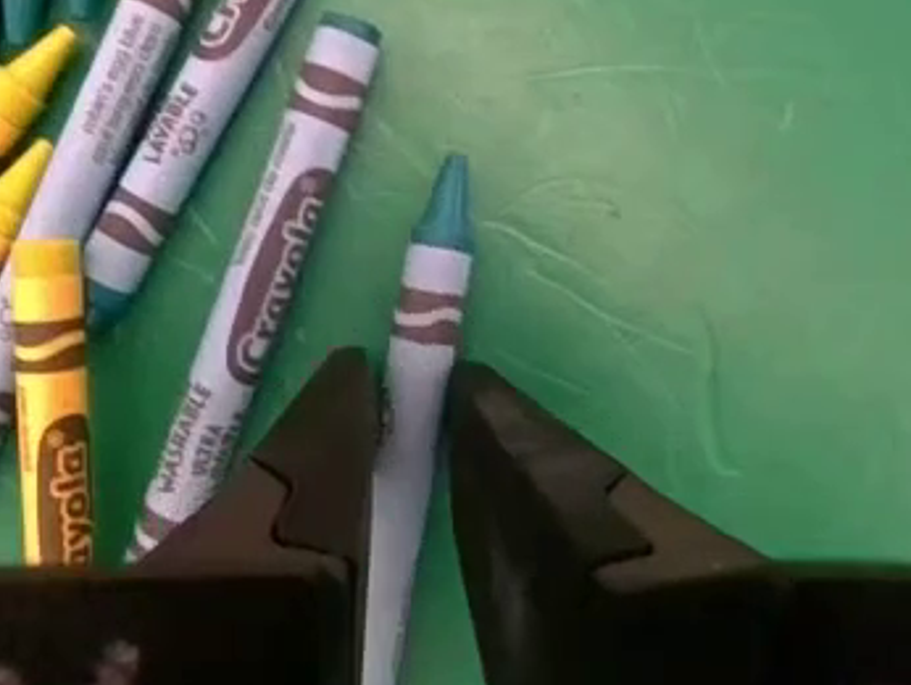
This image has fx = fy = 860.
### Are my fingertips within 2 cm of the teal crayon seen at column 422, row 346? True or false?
true

